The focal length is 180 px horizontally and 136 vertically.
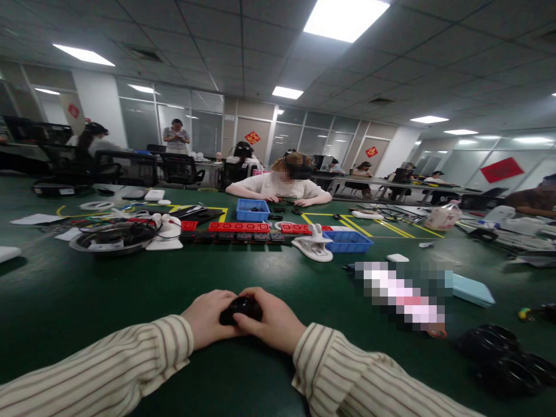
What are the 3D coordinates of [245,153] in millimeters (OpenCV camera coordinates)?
(-419, -943, 2325)

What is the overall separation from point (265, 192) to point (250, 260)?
30.35 inches

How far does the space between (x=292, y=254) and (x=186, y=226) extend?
1.118 feet

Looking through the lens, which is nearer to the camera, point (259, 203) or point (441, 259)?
point (441, 259)

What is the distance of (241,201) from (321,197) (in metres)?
0.537

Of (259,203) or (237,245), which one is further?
(259,203)

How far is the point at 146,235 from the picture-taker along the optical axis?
0.426 metres

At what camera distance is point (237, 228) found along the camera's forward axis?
578 millimetres

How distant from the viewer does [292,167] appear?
40.01 inches

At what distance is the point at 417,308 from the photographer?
34.8 centimetres

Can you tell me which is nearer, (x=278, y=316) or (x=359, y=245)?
(x=278, y=316)

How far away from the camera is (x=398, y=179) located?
4047mm

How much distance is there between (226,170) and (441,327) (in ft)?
8.577

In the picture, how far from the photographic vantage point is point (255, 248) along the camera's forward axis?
0.534 meters

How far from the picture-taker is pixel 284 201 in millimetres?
1069

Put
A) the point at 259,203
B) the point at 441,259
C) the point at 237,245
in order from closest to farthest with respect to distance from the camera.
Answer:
the point at 237,245
the point at 441,259
the point at 259,203

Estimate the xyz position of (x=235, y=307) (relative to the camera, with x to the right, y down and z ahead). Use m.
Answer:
(-0.067, 0.206, 0.276)

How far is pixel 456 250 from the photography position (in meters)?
0.726

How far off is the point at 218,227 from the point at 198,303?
319 millimetres

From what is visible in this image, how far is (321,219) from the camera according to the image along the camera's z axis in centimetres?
86.1

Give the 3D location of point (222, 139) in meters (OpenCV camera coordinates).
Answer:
(-1.575, -2.622, 5.168)

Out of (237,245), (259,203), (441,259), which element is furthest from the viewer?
(259,203)

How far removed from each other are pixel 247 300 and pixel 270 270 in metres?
0.160
